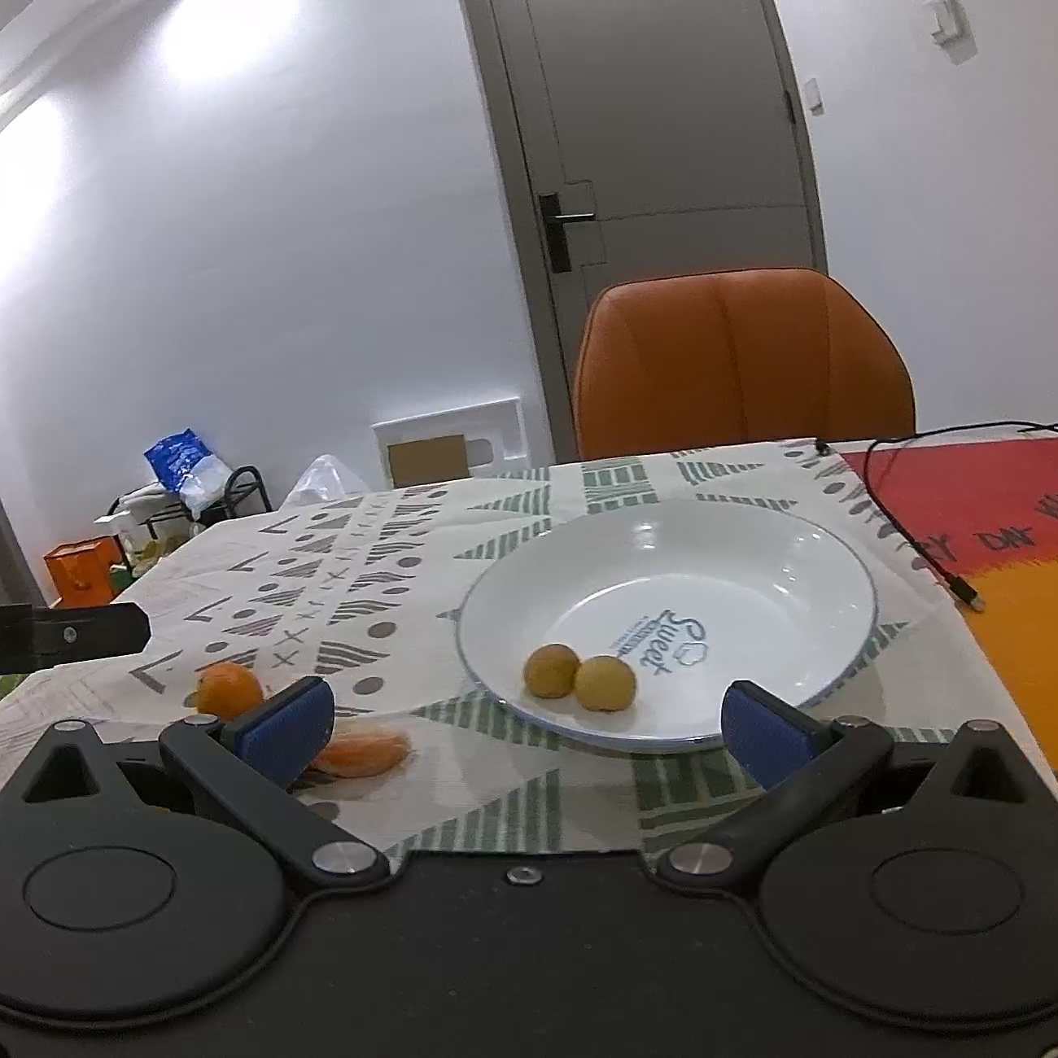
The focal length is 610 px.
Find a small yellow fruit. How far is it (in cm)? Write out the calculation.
Position in the image: (549, 670)
Edges: (542, 697), (557, 644)
Size in the image = sqrt((557 - 542)^2 + (697 - 644)^2) = 55 px
Real size ≈ 2.6 cm
Distance = focal length * real size / size in the image = 610 * 2.6 / 55 = 28.8 cm
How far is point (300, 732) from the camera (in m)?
0.114
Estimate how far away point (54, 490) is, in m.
2.063
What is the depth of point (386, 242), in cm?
159.6
